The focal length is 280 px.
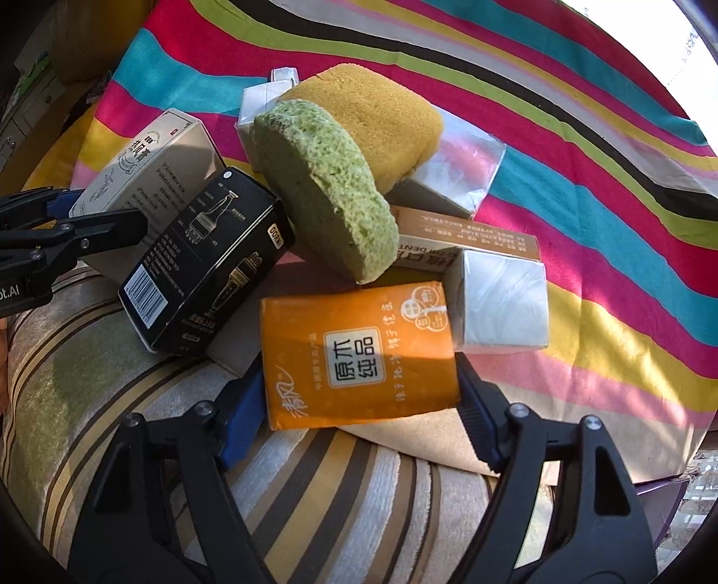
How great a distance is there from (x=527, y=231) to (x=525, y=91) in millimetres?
216

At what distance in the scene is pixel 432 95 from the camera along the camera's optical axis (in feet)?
0.638

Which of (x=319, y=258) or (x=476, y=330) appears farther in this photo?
(x=319, y=258)

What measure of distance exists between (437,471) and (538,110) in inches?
12.90

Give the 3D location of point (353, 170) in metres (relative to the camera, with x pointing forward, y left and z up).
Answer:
(0.071, 0.003, 0.030)

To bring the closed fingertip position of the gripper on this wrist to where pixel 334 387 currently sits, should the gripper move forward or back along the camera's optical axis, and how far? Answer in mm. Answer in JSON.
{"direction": "back", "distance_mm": 38}

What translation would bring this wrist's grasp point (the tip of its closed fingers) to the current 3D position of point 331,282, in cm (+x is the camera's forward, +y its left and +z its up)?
(0.5, 1.6, 3.5)

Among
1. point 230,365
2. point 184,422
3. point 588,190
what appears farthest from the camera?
point 588,190

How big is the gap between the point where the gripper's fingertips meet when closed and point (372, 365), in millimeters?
36

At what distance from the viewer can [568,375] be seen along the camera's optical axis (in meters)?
0.122

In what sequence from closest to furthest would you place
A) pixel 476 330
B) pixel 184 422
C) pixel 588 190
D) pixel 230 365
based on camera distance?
pixel 184 422 → pixel 476 330 → pixel 230 365 → pixel 588 190

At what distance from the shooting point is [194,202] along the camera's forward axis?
0.103m

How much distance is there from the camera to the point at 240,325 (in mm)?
126

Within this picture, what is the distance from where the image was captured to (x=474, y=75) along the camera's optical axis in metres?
0.219

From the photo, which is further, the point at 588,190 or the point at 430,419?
the point at 588,190

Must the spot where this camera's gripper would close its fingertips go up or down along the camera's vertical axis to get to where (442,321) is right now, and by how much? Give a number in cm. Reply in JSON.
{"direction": "up", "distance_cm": 2.1}

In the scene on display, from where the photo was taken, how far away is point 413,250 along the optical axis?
4.68 inches

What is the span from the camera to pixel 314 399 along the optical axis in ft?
0.295

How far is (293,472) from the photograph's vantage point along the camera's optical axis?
3.27 inches

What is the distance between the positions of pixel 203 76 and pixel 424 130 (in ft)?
0.917

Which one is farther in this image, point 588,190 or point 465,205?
point 588,190

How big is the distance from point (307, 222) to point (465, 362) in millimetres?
81

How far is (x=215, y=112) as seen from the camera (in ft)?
0.587

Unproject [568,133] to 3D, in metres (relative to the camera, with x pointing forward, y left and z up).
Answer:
(0.202, -0.219, 0.156)

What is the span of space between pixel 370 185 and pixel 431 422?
0.106m

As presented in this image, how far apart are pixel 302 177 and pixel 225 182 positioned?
0.055 metres

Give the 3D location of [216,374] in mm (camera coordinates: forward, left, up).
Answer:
(116, 72, -46)
